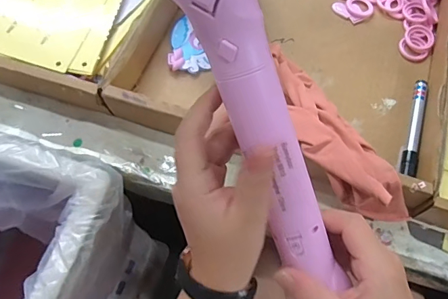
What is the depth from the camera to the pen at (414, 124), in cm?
47.0
